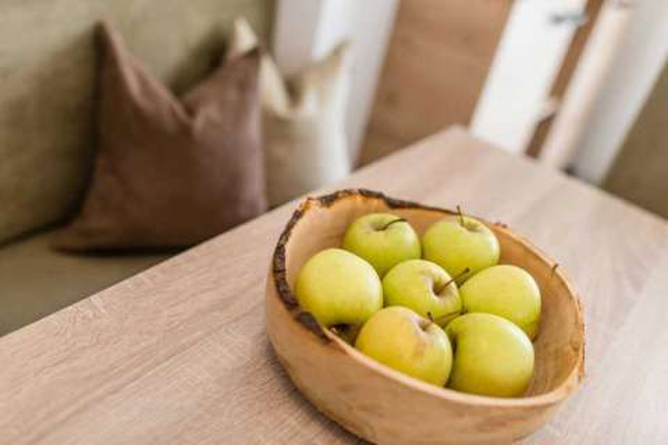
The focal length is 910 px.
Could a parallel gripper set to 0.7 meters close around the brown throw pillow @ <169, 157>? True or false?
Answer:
true
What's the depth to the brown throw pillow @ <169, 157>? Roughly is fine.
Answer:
around 1.4 meters
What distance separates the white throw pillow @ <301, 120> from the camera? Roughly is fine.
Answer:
around 1.6 meters
